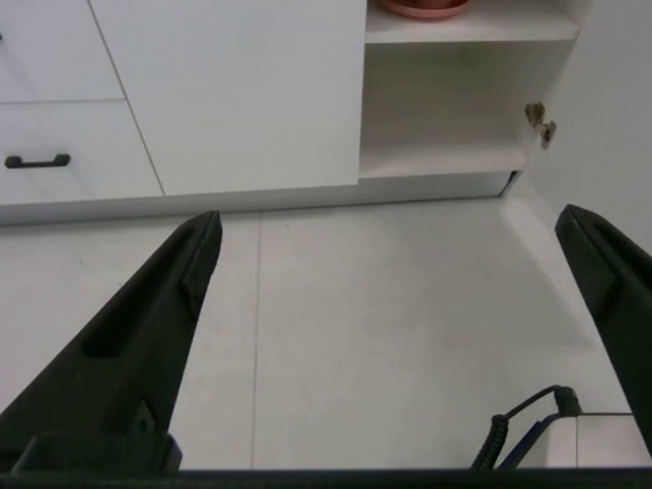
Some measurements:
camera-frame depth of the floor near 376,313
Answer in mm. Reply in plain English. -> I'd say 847 millimetres.
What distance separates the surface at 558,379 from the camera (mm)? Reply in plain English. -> Around 741 millimetres.
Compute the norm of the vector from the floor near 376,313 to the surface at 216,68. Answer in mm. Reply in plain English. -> 505 millimetres or so.
